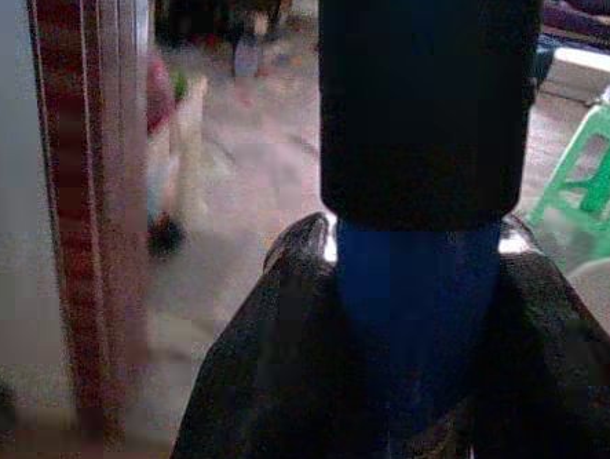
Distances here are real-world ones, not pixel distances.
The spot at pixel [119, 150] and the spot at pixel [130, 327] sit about 32.7 centimeters from each other.
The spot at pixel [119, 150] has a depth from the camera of 72.1 centimeters.
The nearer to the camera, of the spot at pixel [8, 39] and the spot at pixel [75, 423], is the spot at pixel [8, 39].
